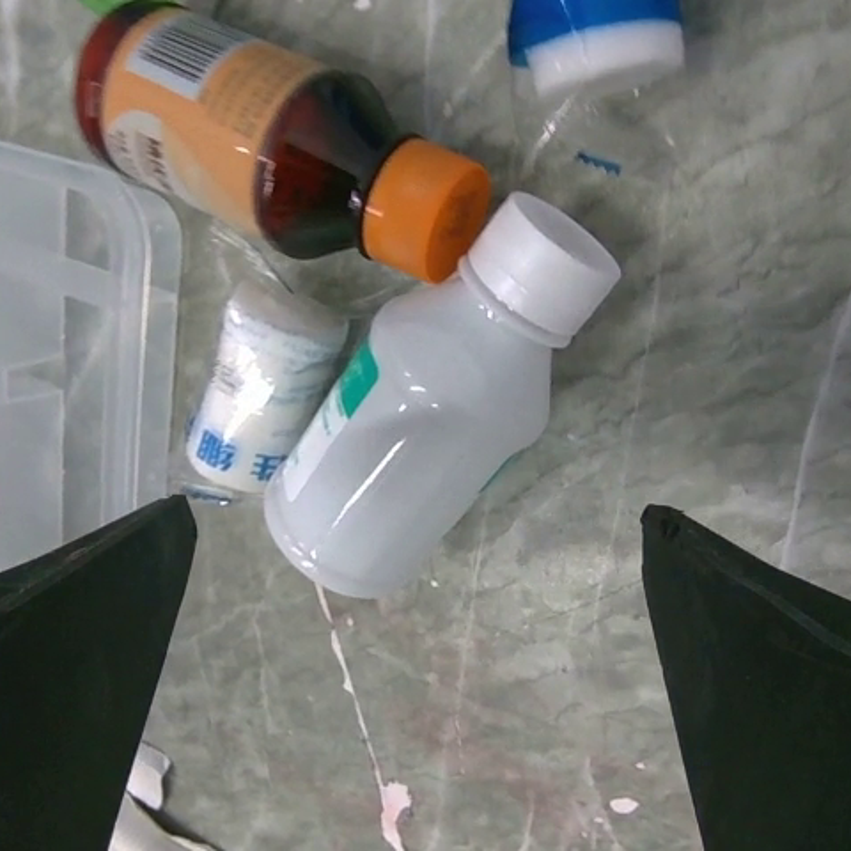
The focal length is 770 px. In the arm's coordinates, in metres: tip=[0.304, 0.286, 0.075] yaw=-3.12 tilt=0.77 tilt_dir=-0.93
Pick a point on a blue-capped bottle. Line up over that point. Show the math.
Blue-capped bottle: pixel (596, 45)
Going straight down, the gripper lands at: (474, 478)
Offset right in the image ≈ 0.022 m
Offset up in the image ≈ 0.088 m
Image right, in the arm's axes = (cos(yaw), sin(yaw)) = (cos(-3.12), sin(-3.12)) = (-1.000, -0.022)
Image up, in the arm's axes = (-sin(yaw), cos(yaw)) = (0.022, -1.000)
Move = offset right × image right + offset up × image up = 0.022 × (-1.000, -0.022) + 0.088 × (0.022, -1.000) = (-0.020, -0.088) m
New position = tip + move = (0.304, 0.286) + (-0.020, -0.088) = (0.284, 0.198) m
Length of the move = √((-0.020)² + (-0.088)²) = 0.090 m
Lined up before moving (within 0.02 m)? 0.090 ≥ 0.02, so no
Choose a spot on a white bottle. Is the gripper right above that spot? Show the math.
White bottle: pixel (435, 406)
Going straight down, the gripper lands at: (474, 478)
Offset right in the image ≈ -0.005 m
Offset up in the image ≈ 0.017 m
Image right, in the arm's axes = (cos(yaw), sin(yaw)) = (cos(-3.12), sin(-3.12)) = (-1.000, -0.022)
Image up, in the arm's axes = (-sin(yaw), cos(yaw)) = (0.022, -1.000)
Move = offset right × image right + offset up × image up = -0.005 × (-1.000, -0.022) + 0.017 × (0.022, -1.000) = (0.005, -0.017) m
New position = tip + move = (0.304, 0.286) + (0.005, -0.017) = (0.309, 0.269) m
Length of the move = √(0.005² + (-0.017)²) = 0.018 m
Lined up (within 0.02 m)? 0.018 < 0.02, so yes
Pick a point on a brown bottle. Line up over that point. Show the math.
Brown bottle: pixel (252, 132)
Going straight down, the gripper lands at: (474, 478)
Offset right in the image ≈ -0.047 m
Offset up in the image ≈ 0.073 m
Image right, in the arm's axes = (cos(yaw), sin(yaw)) = (cos(-3.12), sin(-3.12)) = (-1.000, -0.022)
Image up, in the arm's axes = (-sin(yaw), cos(yaw)) = (0.022, -1.000)
Move = offset right × image right + offset up × image up = -0.047 × (-1.000, -0.022) + 0.073 × (0.022, -1.000) = (0.049, -0.072) m
New position = tip + move = (0.304, 0.286) + (0.049, -0.072) = (0.353, 0.214) m
Length of the move = √(0.049² + (-0.072)²) = 0.087 m
Lined up before moving (within 0.02 m)? 0.087 ≥ 0.02, so no
